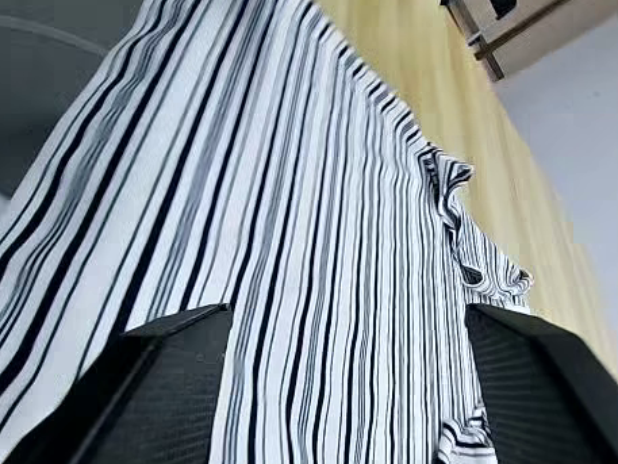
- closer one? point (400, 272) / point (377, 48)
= point (400, 272)
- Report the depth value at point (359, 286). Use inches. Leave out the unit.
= 9.4
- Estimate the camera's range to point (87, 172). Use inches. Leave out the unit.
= 5.9
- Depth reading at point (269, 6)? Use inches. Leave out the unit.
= 11.4
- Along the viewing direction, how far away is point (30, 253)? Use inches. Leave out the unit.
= 5.0
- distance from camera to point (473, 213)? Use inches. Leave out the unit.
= 17.8
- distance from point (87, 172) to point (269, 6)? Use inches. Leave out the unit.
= 7.5
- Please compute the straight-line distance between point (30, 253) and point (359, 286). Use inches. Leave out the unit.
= 6.2
